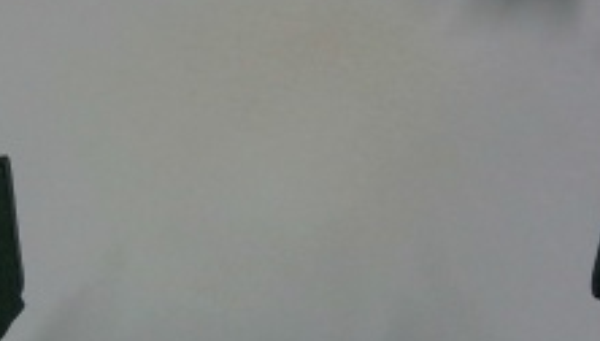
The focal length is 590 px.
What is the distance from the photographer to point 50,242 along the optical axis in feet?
0.64

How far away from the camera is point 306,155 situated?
234mm

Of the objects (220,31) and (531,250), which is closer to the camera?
(531,250)

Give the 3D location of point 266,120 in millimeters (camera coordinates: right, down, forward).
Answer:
(-15, -21, 249)

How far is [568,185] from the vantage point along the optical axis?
0.23 meters

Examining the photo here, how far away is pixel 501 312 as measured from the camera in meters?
0.19

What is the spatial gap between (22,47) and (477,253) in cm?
22.8

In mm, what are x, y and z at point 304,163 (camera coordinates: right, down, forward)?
(1, -3, 231)

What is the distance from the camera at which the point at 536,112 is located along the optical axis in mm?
264

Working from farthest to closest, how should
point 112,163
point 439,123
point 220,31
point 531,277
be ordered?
point 220,31 → point 439,123 → point 112,163 → point 531,277

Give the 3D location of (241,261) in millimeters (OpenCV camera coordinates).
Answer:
(-20, 30, 195)

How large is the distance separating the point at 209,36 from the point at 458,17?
0.443 feet

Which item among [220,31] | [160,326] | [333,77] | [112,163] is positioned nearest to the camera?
[160,326]

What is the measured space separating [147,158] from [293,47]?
10.3 cm

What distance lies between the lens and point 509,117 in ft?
0.85

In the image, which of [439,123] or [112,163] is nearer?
[112,163]

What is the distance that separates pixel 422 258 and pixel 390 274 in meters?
0.01

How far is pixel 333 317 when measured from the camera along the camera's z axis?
0.18 meters

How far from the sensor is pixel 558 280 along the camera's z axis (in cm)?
19.9

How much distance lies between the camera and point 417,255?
0.662ft

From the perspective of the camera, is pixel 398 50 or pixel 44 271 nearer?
pixel 44 271

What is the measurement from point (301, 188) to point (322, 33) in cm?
11.3

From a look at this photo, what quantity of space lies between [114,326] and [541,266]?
14.0 cm
